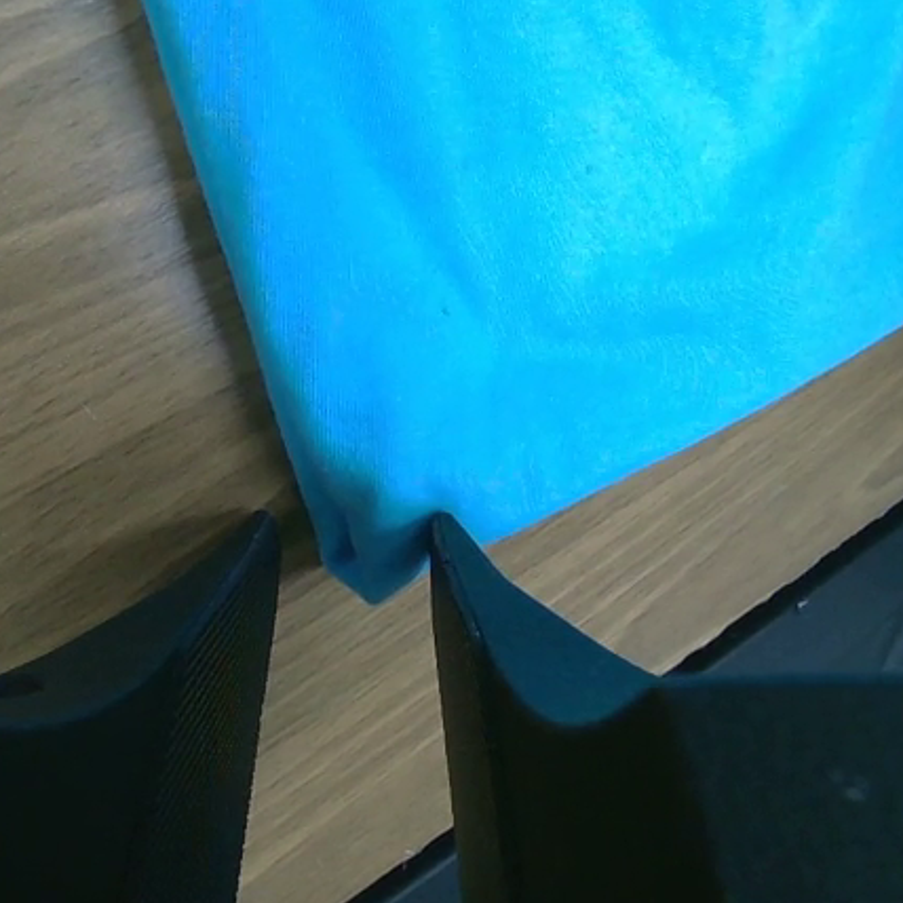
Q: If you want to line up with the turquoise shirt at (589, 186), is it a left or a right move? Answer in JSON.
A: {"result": "right"}
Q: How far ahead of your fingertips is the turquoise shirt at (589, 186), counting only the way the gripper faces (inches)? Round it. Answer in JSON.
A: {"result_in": 2}
